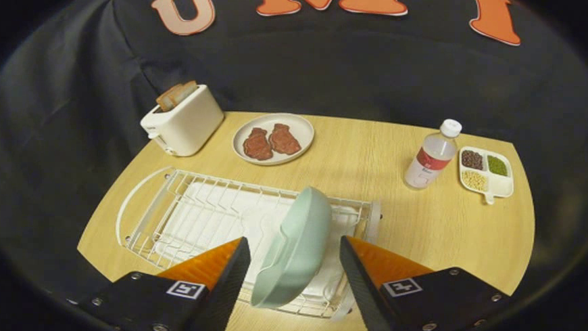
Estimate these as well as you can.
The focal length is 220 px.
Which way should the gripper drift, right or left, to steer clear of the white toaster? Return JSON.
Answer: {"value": "right"}
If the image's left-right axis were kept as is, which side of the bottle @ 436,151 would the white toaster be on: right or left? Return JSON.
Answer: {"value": "left"}
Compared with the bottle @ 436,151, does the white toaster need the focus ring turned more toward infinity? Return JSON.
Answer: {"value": "yes"}
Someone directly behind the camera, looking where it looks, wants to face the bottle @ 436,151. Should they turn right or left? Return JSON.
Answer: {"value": "right"}
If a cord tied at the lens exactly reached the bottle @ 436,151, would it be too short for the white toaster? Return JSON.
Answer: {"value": "yes"}
